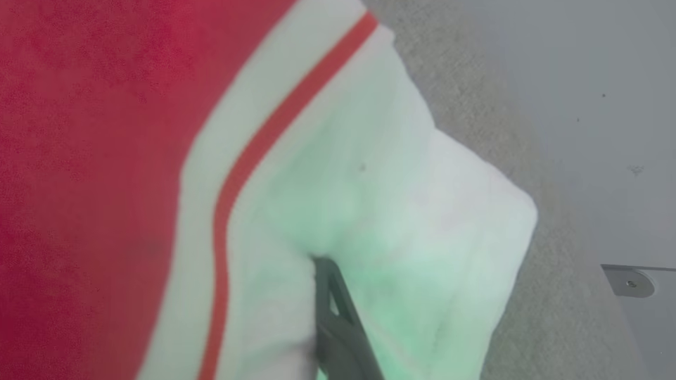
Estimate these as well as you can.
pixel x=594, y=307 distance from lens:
221 mm
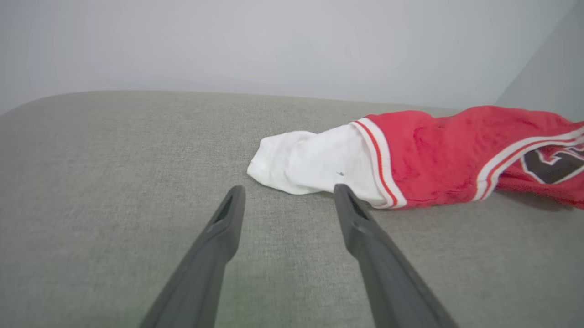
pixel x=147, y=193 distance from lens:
192 mm
